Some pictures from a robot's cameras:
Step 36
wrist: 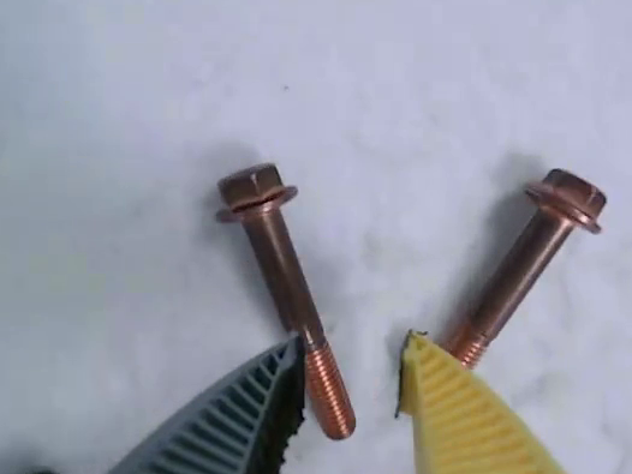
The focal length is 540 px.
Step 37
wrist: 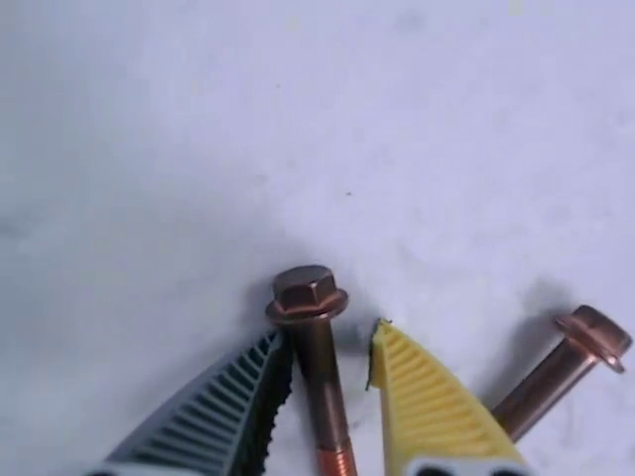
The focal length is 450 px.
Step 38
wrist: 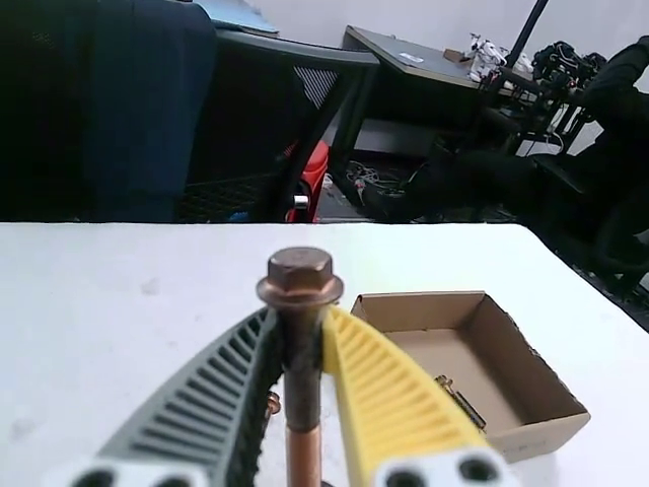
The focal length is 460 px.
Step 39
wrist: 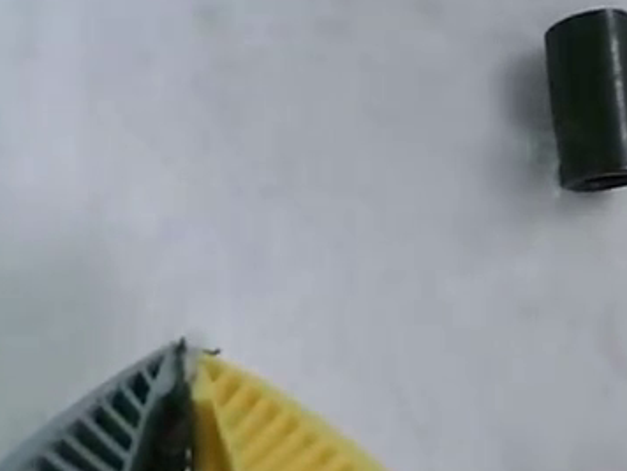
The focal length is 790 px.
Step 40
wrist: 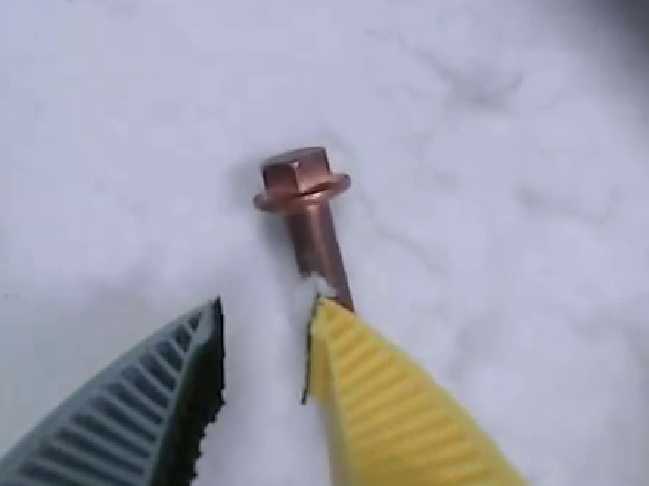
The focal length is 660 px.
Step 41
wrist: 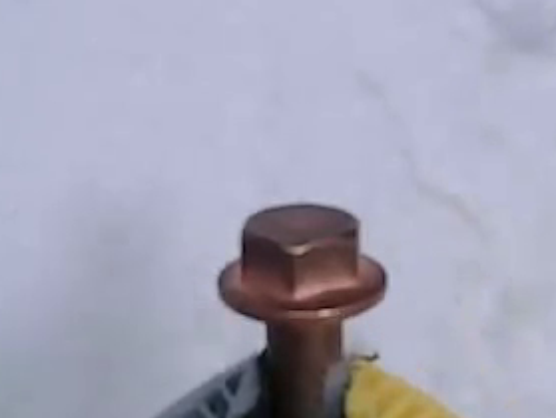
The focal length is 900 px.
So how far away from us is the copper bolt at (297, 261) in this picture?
about 11.3 centimetres
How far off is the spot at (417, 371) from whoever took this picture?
about 19.1 centimetres
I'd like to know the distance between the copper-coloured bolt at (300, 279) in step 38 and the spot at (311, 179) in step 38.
about 137.2 centimetres
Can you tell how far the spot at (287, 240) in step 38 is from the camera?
about 52.2 centimetres
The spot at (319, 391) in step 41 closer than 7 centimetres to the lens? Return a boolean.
false
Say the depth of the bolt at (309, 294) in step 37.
about 10.7 centimetres
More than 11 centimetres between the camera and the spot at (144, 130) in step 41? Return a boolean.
true
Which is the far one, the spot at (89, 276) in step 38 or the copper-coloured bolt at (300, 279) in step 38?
the spot at (89, 276) in step 38
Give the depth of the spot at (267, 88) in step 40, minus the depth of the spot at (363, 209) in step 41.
-3.8 centimetres
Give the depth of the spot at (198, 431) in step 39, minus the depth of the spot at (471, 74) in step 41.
-6.5 centimetres
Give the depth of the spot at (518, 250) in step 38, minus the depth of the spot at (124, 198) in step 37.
56.7 centimetres
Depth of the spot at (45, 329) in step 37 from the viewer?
about 11.9 centimetres
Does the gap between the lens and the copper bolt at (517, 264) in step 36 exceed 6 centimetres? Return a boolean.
true
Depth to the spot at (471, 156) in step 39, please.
about 17.5 centimetres
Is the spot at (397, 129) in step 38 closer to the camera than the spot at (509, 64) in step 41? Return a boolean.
false
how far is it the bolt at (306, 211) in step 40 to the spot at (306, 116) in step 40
about 2.3 centimetres
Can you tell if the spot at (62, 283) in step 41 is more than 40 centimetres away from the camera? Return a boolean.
false
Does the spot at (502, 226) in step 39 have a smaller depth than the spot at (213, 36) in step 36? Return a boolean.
false
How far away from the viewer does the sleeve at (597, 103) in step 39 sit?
about 16.4 centimetres
